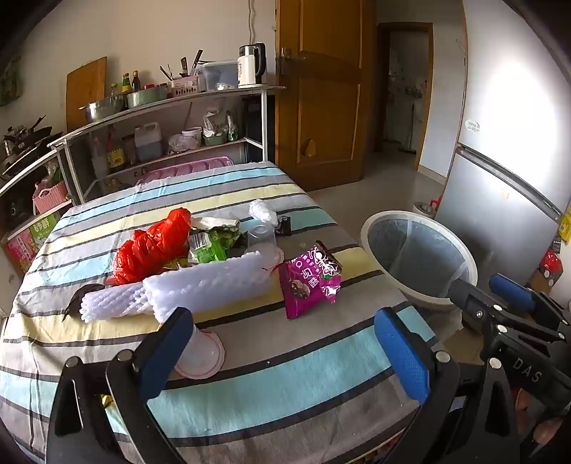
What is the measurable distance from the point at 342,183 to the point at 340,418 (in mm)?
1674

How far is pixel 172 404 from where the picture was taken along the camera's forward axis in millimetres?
119

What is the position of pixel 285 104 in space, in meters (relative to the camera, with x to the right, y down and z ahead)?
(0.016, -0.800, 1.068)

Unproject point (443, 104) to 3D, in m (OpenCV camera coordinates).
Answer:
(1.700, -1.491, 1.483)

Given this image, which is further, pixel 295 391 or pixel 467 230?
pixel 467 230

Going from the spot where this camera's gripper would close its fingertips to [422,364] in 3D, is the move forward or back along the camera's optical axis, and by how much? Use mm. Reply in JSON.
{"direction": "back", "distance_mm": 71}

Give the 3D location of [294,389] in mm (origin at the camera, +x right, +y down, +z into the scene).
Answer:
(9, 107, 137)

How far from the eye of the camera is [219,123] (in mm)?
1113

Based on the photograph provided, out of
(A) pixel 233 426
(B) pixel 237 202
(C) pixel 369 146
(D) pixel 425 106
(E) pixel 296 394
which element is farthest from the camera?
(C) pixel 369 146

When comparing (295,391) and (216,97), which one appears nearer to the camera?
(295,391)

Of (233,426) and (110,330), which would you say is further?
(110,330)

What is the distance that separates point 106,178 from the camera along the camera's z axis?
3.145 feet

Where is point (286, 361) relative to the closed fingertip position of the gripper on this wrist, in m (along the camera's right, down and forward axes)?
(0.003, 0.057, 0.026)

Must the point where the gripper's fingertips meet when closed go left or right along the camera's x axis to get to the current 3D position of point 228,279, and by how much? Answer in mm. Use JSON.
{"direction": "left", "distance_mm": 44}

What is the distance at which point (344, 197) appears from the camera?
1.478 meters

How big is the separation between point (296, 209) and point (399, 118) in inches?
136.23

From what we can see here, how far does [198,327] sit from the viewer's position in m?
0.179

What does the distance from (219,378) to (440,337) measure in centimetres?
33.5

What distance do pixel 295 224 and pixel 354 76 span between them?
1450mm

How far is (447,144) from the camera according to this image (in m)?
1.672

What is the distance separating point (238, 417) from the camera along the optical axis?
0.119 meters

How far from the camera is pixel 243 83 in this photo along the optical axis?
0.811 m

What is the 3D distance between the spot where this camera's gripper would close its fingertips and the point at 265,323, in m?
0.066

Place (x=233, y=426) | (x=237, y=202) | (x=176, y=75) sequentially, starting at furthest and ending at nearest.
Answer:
(x=176, y=75) > (x=237, y=202) > (x=233, y=426)

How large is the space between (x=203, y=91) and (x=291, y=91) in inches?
19.33

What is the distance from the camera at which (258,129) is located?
118.2cm

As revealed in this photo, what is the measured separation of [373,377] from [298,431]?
7.2cm
